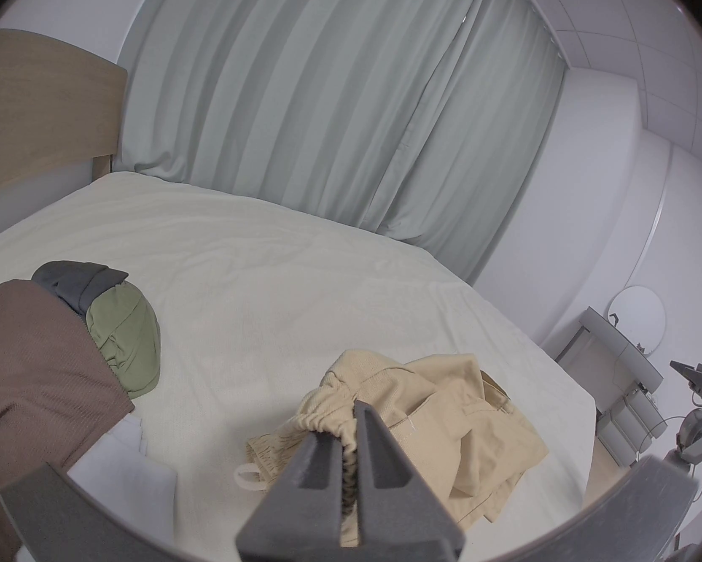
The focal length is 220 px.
Give me the range from the camera to the point at (401,262). Use a full sentence.
Answer: In camera coordinates, the point at (401,262) has a depth of 99.2 cm.
Estimate how far the point at (274,318) lies from the point at (238,111) in the physical scene. Use a full sentence.
Answer: The real-world distance between the point at (238,111) and the point at (274,318) is approximately 103.3 cm.
Depth to the point at (212,183), please. Use a full sentence.
Answer: The range from the camera to the point at (212,183) is 91.8 cm.
Estimate the distance from the camera to the point at (238,111). Use a full sentence.
Answer: The point at (238,111) lies at roughly 78.8 cm from the camera.
Let me know how far beyond the point at (240,333) the point at (274,318) sits along the viewing direction. Use a full sentence.
Answer: Along the depth axis, the point at (274,318) lies beyond the point at (240,333) by 5.6 cm.
the depth at the point at (462,245)? Use a full sentence.
Answer: The z-distance from the camera to the point at (462,245) is 174.4 cm.
What's the range from the camera to the point at (429,135)? Use a full sentence.
Answer: The image puts the point at (429,135) at a depth of 113.5 cm.
